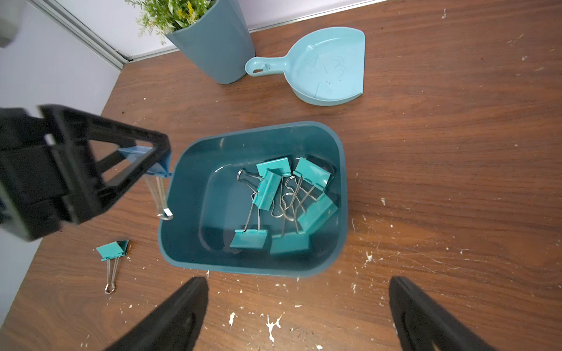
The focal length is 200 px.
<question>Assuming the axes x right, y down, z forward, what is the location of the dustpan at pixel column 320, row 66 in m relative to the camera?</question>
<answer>(0.061, -0.182, 0.350)</answer>
